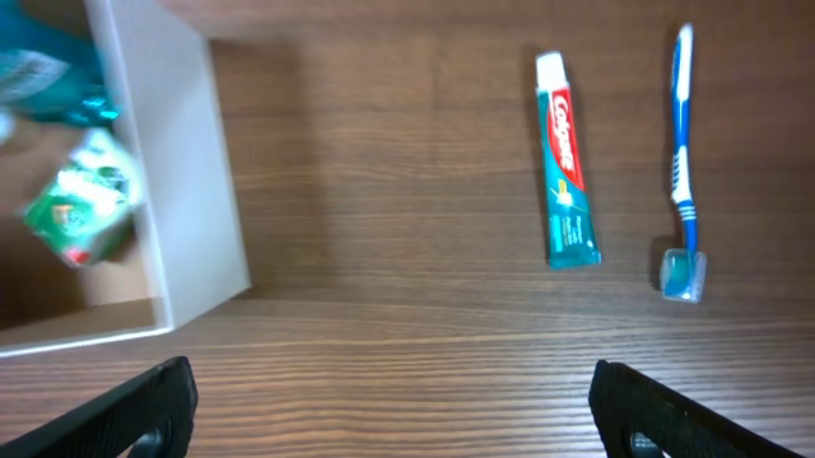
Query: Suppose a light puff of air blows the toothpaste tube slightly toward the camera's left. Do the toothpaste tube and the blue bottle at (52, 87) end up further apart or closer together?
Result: closer together
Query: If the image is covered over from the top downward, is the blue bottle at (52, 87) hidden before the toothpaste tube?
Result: yes
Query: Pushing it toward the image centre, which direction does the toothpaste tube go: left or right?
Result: left
